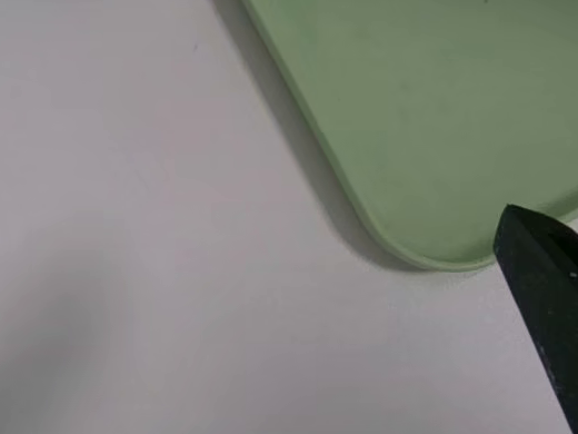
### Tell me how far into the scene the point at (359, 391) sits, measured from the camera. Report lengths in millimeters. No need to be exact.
About 252 millimetres.

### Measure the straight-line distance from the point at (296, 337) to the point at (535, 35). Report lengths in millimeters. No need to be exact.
About 148 millimetres.

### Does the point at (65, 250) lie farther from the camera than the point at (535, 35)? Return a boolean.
False

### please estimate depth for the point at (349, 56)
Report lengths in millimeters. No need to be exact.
About 273 millimetres.

